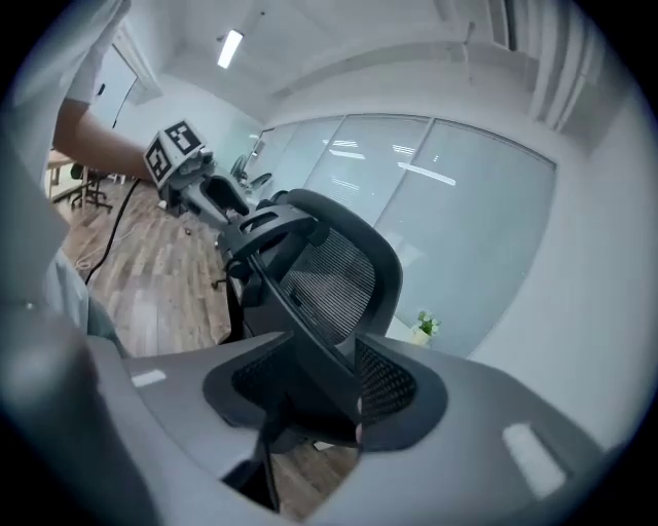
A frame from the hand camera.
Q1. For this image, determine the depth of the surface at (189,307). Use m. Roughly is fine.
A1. 1.0 meters

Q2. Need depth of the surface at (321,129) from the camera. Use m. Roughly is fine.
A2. 1.8 meters

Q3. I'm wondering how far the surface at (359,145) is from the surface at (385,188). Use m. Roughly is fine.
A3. 0.6 meters

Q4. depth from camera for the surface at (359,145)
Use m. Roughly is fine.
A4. 1.4 meters

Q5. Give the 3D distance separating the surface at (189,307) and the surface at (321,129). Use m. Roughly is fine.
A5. 2.6 meters

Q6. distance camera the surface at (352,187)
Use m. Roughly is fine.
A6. 1.4 meters

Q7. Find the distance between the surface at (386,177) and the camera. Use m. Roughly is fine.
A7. 1.2 meters

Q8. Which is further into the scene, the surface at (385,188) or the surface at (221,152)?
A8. the surface at (221,152)

